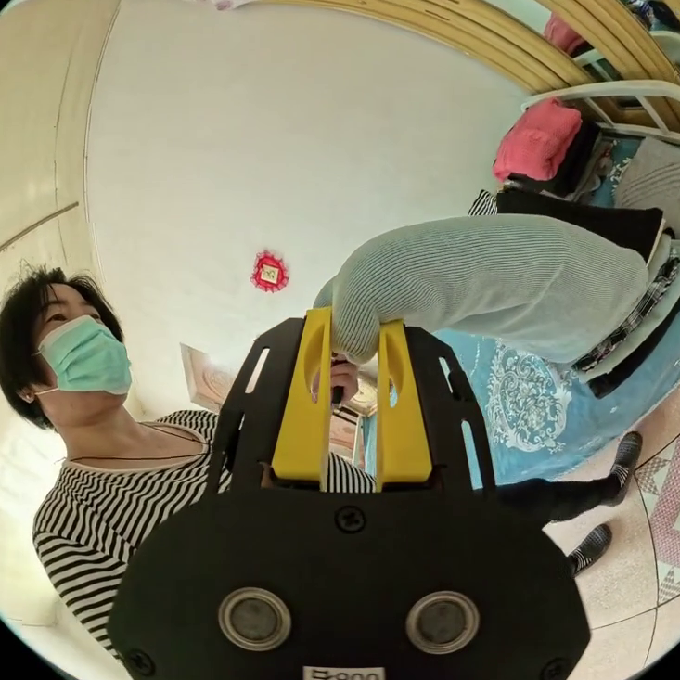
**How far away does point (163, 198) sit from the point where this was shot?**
51.3 inches

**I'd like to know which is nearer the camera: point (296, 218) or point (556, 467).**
point (556, 467)

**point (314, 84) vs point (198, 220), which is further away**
point (198, 220)

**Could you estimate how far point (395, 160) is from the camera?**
40.5 inches

